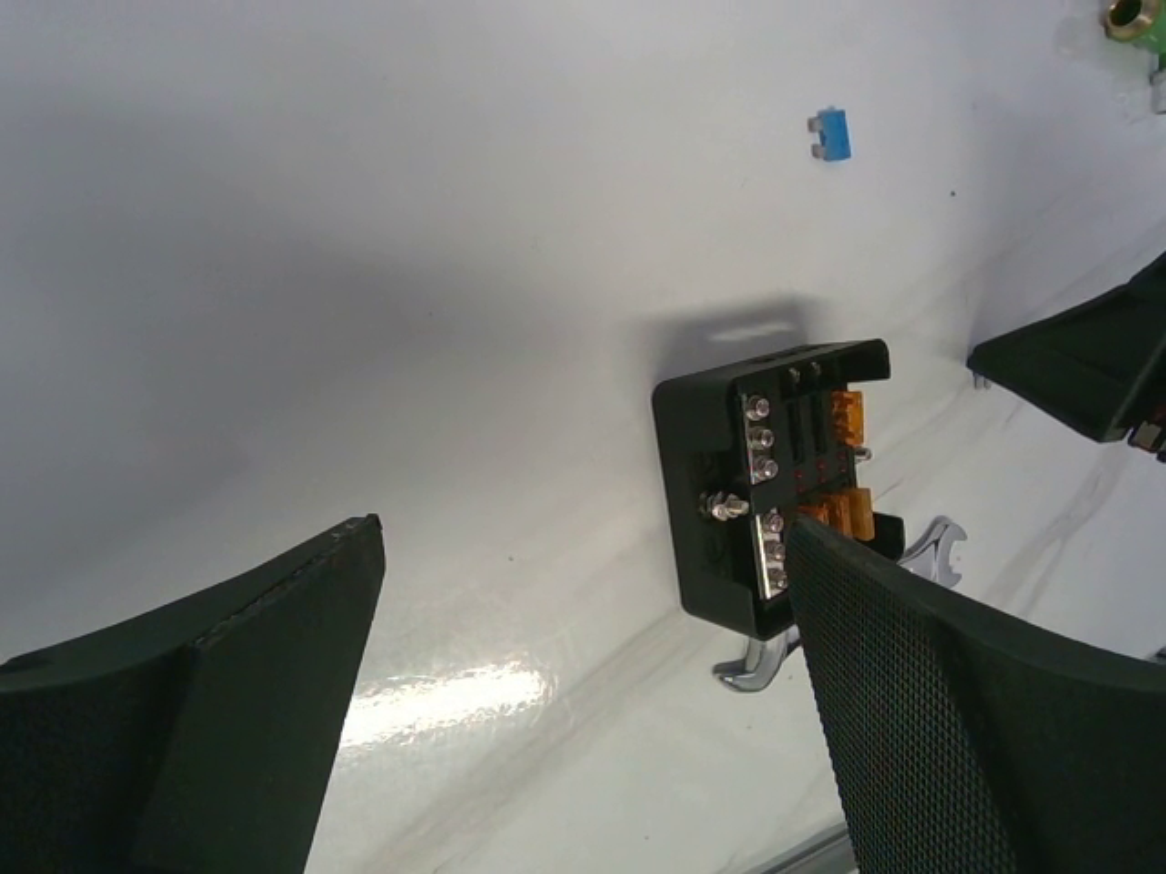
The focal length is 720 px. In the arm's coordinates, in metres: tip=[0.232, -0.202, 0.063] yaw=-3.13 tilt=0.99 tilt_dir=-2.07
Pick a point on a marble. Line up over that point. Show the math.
Marble: pixel (347, 255)
Where the gripper would land: (440, 497)
Error right in the image: about -0.024 m
Error up in the image: about 0.062 m
Image right, in the arm's axes = (cos(yaw), sin(yaw)) = (cos(-3.13), sin(-3.13)) = (-1.000, -0.012)
Image up, in the arm's axes = (-sin(yaw), cos(yaw)) = (0.012, -1.000)
Move = error right * image right + error up * image up = -0.024 * (-1.000, -0.012) + 0.062 * (0.012, -1.000) = (0.025, -0.062) m
Goal = tip + move = (0.232, -0.202) + (0.025, -0.062) = (0.257, -0.264) m
Length of the move = sqrt(0.025^2 + (-0.062)^2) = 0.067 m
Lined up already (within 0.02 m)? 0.067 >= 0.02, so no
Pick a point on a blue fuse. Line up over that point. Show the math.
Blue fuse: pixel (831, 146)
Where the gripper would land: (440, 497)
Error right in the image: about 0.165 m
Error up in the image: about 0.125 m
Image right, in the arm's axes = (cos(yaw), sin(yaw)) = (cos(-3.13), sin(-3.13)) = (-1.000, -0.012)
Image up, in the arm's axes = (-sin(yaw), cos(yaw)) = (0.012, -1.000)
Move = error right * image right + error up * image up = 0.165 * (-1.000, -0.012) + 0.125 * (0.012, -1.000) = (-0.164, -0.127) m
Goal = tip + move = (0.232, -0.202) + (-0.164, -0.127) = (0.068, -0.329) m
Length of the move = sqrt((-0.164)^2 + (-0.127)^2) = 0.207 m
Lined up already (within 0.02 m)? 0.207 >= 0.02, so no
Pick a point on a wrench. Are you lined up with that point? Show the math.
Wrench: pixel (930, 559)
Where the gripper would land: (440, 497)
Error right in the image: about 0.244 m
Error up in the image: about -0.050 m
Image right, in the arm's axes = (cos(yaw), sin(yaw)) = (cos(-3.13), sin(-3.13)) = (-1.000, -0.012)
Image up, in the arm's axes = (-sin(yaw), cos(yaw)) = (0.012, -1.000)
Move = error right * image right + error up * image up = 0.244 * (-1.000, -0.012) + (-0.050) * (0.012, -1.000) = (-0.245, 0.047) m
Goal = tip + move = (0.232, -0.202) + (-0.245, 0.047) = (-0.013, -0.155) m
Length of the move = sqrt((-0.245)^2 + 0.047^2) = 0.249 m
Lined up (within 0.02 m)? 0.249 >= 0.02, so no
